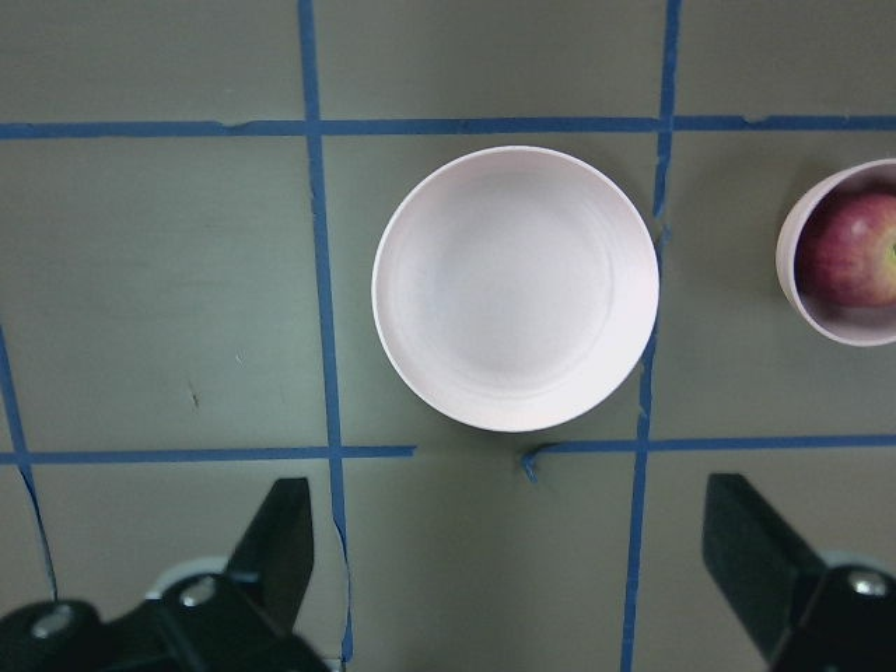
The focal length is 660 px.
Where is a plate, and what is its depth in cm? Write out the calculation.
Pixel: (515, 286)
Edges: (371, 289), (658, 289)
Size in pixels = 658 - 371 = 287 px
Real size ~ 19.7 cm
Distance from the camera = focal length * real size / size in pixels = 660 * 19.7 / 287 = 45.3 cm
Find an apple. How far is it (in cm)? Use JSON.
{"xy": [854, 252], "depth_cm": 41.5}
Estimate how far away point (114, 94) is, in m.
0.430
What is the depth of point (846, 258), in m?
0.418
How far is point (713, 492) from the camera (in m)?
0.141
